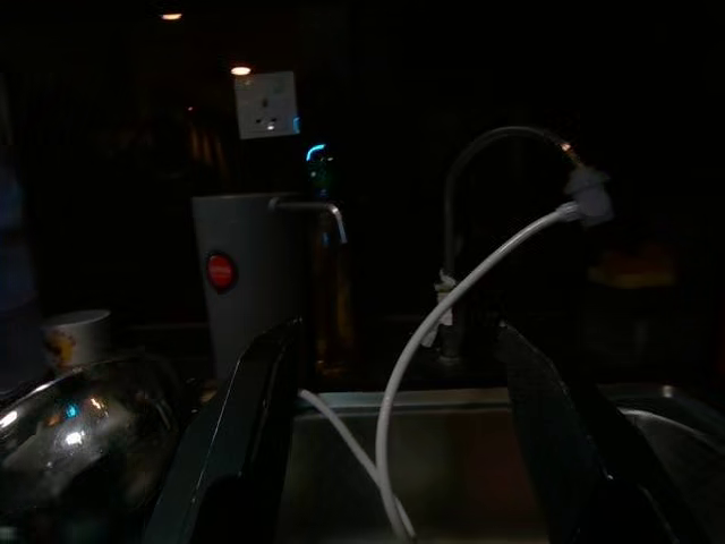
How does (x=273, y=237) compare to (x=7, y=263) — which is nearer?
(x=273, y=237)

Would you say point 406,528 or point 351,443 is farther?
point 351,443

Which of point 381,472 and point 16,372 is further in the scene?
point 16,372

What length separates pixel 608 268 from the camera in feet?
1.844

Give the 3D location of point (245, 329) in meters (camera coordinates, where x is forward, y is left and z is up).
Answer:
(0.518, 0.132, -0.072)

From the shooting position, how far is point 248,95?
60.4 centimetres

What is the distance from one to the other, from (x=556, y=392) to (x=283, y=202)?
0.438 metres

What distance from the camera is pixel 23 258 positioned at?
59.1 centimetres

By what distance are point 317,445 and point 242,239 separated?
9.77 inches

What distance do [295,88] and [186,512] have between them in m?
0.606

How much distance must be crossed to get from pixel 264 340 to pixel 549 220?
1.427 feet

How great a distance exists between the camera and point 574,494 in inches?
2.81

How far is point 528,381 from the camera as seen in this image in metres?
0.089

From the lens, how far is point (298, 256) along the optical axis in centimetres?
53.5

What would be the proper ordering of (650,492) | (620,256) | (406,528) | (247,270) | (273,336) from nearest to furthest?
1. (650,492)
2. (273,336)
3. (406,528)
4. (247,270)
5. (620,256)

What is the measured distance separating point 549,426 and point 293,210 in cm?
42.8

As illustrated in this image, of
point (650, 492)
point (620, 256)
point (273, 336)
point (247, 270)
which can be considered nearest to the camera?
point (650, 492)

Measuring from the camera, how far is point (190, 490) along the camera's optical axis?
0.061 metres

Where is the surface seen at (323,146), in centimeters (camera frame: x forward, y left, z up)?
(61.4, 5.1, 15.9)

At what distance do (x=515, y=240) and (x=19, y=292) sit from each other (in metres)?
0.610

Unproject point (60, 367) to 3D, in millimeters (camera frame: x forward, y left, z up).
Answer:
(597, 395, -134)

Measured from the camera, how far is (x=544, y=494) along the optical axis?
8.4 centimetres

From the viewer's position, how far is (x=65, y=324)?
1.938 ft
